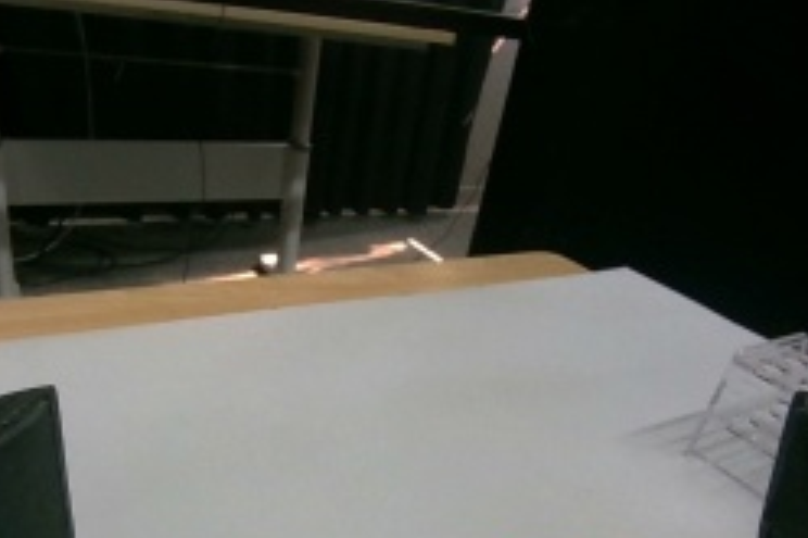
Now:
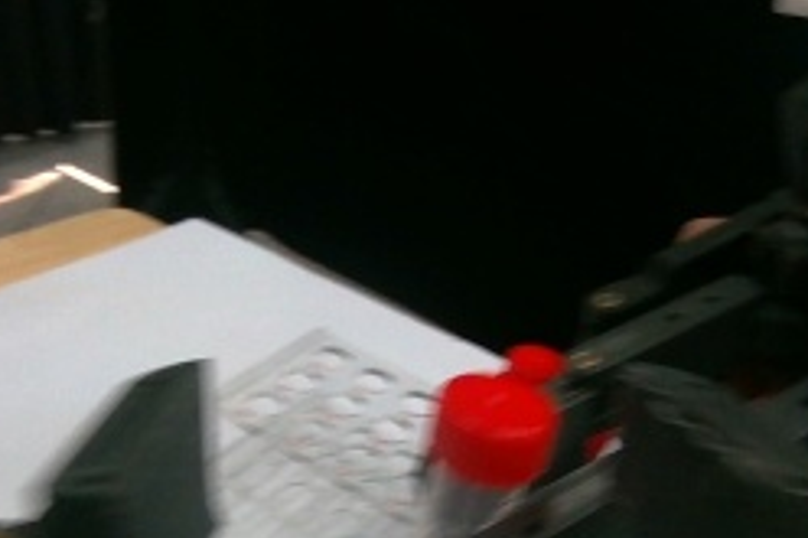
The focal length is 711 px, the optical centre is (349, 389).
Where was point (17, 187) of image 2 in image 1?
[374, 250]
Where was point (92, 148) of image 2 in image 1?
[433, 229]
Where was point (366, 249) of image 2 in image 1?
hidden
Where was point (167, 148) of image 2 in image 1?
[527, 232]
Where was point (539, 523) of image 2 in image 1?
out of view
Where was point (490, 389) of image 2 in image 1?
moved
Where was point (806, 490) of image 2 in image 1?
on the gripper
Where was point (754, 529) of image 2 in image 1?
on the gripper
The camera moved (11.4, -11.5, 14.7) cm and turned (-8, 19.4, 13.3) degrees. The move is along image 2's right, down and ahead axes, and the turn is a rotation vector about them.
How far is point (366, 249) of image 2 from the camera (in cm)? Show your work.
Same point in image 1: hidden, so can't triangulate
Depth by eye ≈ 121.9 cm
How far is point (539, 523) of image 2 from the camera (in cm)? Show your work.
Same point in image 1: out of view, so can't triangulate
Depth by eye ≈ 12.9 cm
